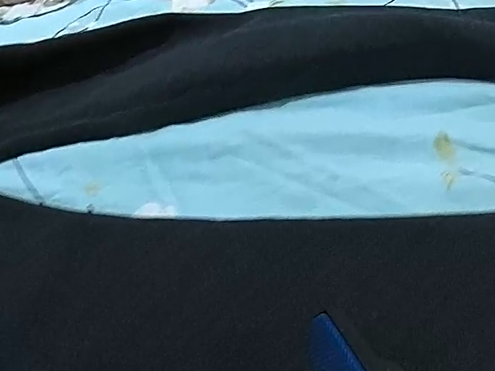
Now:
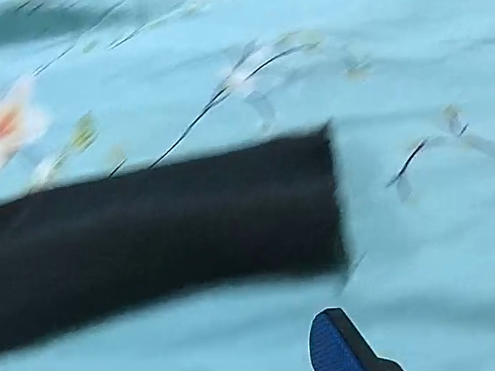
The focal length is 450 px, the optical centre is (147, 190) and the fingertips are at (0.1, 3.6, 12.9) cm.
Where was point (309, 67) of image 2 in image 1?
out of view
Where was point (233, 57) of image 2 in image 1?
out of view
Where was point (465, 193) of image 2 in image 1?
out of view
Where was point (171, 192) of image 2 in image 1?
[406, 13]
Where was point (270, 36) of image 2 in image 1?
out of view
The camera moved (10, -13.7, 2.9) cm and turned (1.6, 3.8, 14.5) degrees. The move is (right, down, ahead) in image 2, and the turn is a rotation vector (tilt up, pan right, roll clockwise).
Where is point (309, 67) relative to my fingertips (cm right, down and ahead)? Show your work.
In image 1: out of view, so can't triangulate
Depth by eye ≈ 23.7 cm
Right of the camera ≈ 9.2 cm
Down from the camera ≈ -7.0 cm
Offset = (right, down, depth) − fingertips = (9.2, -7.0, 23.7) − (0.1, 3.6, 12.9) = (9.1, -10.6, 10.8) cm
Between the fingers? no
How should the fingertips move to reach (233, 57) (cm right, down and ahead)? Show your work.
In image 1: out of view, so can't triangulate
Depth by eye ≈ 26.8 cm
Right of the camera ≈ 5.3 cm
Down from the camera ≈ -8.3 cm
Offset = (right, down, depth) − fingertips = (5.3, -8.3, 26.8) − (0.1, 3.6, 12.9) = (5.2, -11.9, 13.9) cm
Between the fingers? no
